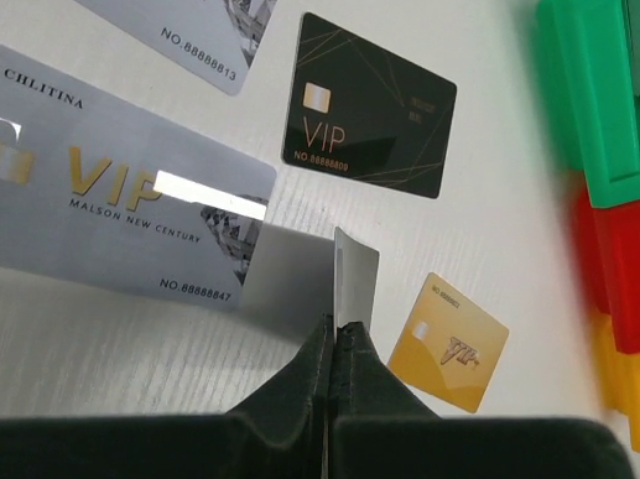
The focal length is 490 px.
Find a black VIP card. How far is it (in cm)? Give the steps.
Position in the image: (370, 114)
Opposite edges: (353, 178), (384, 49)
Size in the image = √((384 - 353)² + (178 - 49)²) = 133 px
Real size ≈ 5.3 cm
Depth = focal length × real size / size in the image = 490 × 5.3 / 133 = 19.5 cm
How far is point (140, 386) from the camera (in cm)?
15.5
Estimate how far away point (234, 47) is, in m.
0.156
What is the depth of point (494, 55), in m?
0.238
